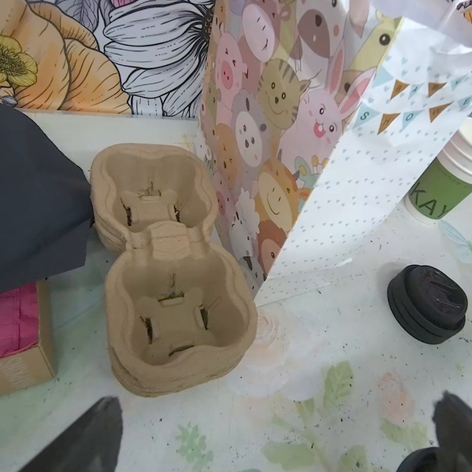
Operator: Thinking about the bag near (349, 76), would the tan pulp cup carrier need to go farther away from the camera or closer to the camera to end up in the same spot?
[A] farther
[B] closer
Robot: [B]
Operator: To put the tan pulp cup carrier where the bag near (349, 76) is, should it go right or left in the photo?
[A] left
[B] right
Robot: [B]
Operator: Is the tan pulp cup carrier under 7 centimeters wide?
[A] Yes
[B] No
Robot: [B]
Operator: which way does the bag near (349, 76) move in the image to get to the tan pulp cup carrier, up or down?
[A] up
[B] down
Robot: [B]
